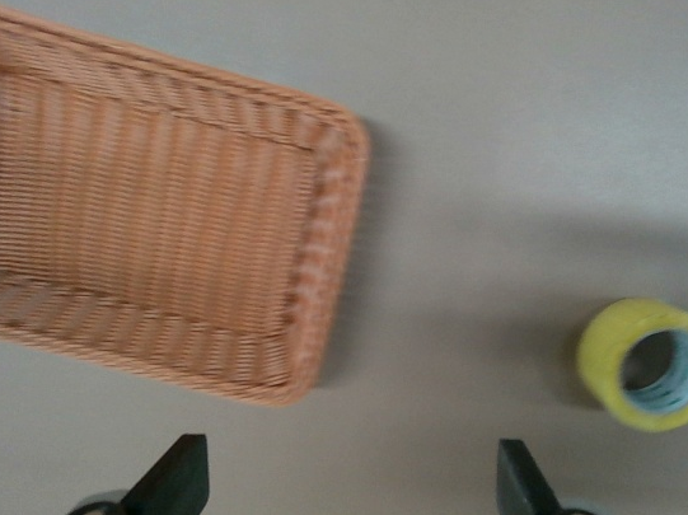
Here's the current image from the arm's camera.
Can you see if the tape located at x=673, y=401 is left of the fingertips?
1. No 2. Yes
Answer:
1.
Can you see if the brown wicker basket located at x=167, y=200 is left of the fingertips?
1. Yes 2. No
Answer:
1.
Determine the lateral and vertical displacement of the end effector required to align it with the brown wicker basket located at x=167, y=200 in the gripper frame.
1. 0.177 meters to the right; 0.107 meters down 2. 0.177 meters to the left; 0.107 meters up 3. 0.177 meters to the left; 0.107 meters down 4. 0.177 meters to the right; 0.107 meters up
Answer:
2.
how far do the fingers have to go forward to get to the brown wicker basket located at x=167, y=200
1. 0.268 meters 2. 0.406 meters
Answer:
1.
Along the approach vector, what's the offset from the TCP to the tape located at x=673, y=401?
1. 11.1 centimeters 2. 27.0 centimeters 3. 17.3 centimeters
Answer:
2.
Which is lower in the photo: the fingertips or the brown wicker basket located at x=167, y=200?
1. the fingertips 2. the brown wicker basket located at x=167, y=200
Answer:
1.
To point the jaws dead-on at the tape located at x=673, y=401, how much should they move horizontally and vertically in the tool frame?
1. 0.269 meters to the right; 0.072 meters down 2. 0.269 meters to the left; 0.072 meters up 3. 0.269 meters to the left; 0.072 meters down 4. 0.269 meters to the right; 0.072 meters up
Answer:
1.
